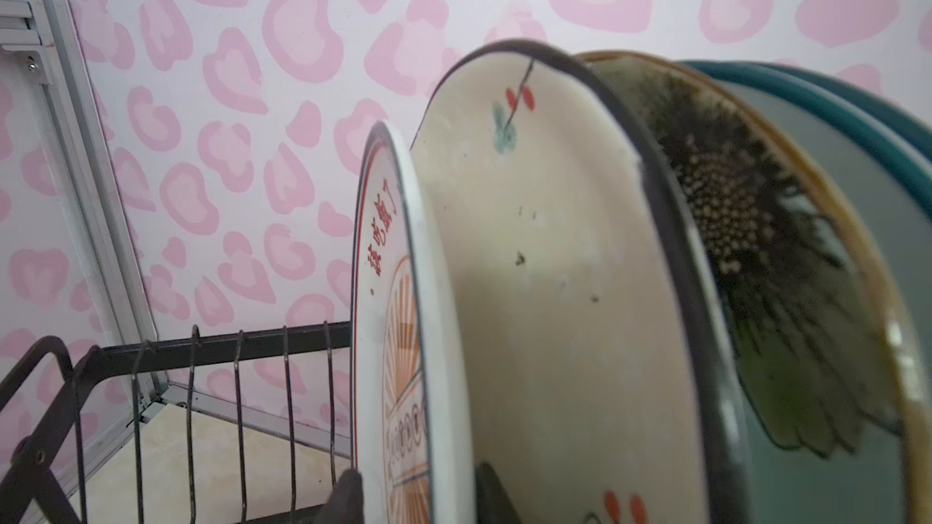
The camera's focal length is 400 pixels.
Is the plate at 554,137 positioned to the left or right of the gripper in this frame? right
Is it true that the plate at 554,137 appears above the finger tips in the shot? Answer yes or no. yes
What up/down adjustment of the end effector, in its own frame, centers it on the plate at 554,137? 0.073 m up
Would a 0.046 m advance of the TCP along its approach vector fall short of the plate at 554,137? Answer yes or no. no
